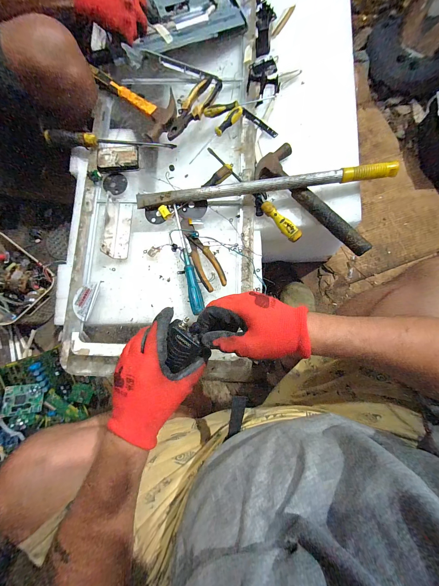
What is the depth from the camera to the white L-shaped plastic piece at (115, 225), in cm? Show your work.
Opposite edges: (119, 202), (113, 259)
Actual size parallel to the image plane: about 12.5 cm
Apparent size = sqrt((119 - 113)^2 + (259 - 202)^2) = 57 px
Focal length: about 220 px
Depth = focal length * actual size / apparent size = 220 * 12.5 / 57 = 48.2 cm
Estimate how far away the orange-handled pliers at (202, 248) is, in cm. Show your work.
Opposite edges: (180, 219), (213, 290)
Actual size parallel to the image plane: about 17.0 cm
Apparent size = sqrt((213 - 180)^2 + (290 - 219)^2) = 78 px
Depth = focal length * actual size / apparent size = 220 * 17.0 / 78 = 47.9 cm
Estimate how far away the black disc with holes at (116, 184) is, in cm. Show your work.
Opposite edges: (102, 184), (127, 184)
Actual size parallel to the image plane: about 6.0 cm
Apparent size = 127 - 102 = 25 px
Depth = focal length * actual size / apparent size = 220 * 6.0 / 25 = 52.8 cm
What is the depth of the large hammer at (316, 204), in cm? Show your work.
Opposite edges: (273, 151), (357, 256)
Actual size parallel to the image plane: about 29.1 cm
Apparent size = sqrt((357 - 273)^2 + (256 - 151)^2) = 134 px
Depth = focal length * actual size / apparent size = 220 * 29.1 / 134 = 47.8 cm
